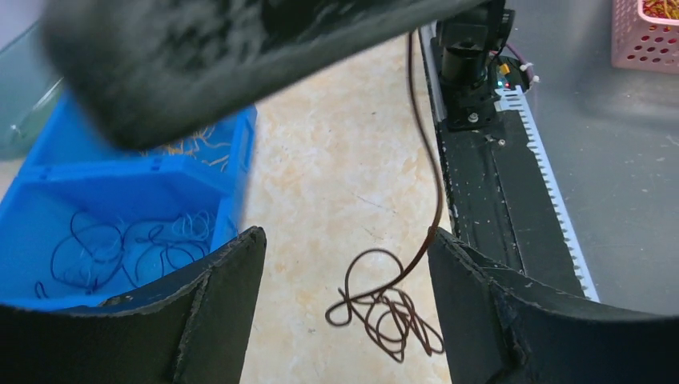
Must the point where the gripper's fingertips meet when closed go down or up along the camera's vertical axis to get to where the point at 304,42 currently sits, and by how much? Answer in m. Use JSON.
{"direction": "up", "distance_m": 0.038}

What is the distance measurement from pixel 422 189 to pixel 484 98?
0.171 metres

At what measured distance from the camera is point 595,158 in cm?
43.5

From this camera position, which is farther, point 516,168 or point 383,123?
point 383,123

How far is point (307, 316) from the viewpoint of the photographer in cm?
38.4

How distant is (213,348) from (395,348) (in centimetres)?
30.4

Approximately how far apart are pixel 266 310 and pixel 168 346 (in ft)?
1.128

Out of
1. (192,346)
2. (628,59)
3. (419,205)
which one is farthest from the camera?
(628,59)

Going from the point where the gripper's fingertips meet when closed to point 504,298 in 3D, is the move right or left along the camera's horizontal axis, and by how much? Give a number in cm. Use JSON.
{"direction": "right", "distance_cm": 3.5}

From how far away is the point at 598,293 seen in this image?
1.168 ft

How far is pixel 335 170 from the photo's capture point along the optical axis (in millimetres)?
479

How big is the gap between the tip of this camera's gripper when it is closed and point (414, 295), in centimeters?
26.3

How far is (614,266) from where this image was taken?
367 mm

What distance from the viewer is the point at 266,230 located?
44.5 centimetres

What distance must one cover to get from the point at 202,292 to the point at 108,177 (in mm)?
370

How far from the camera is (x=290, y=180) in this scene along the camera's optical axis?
47.9 centimetres

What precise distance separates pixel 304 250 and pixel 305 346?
0.358 feet

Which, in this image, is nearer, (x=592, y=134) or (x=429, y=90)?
(x=592, y=134)

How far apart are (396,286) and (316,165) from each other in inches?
7.86

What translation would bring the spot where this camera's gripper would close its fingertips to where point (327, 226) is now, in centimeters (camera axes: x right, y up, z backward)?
(-2.2, -2.4, -28.8)

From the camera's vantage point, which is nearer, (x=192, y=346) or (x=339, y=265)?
(x=192, y=346)

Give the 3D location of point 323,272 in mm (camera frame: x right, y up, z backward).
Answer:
(-26, -95, -408)

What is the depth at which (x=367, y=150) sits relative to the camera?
0.489m

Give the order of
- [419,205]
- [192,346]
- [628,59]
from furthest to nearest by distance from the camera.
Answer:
[628,59]
[419,205]
[192,346]

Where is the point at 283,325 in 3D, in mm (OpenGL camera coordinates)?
(-69, -148, -382)

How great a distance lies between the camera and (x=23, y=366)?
0.043 m

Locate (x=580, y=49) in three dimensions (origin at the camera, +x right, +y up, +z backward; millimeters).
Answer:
(367, 224, -534)
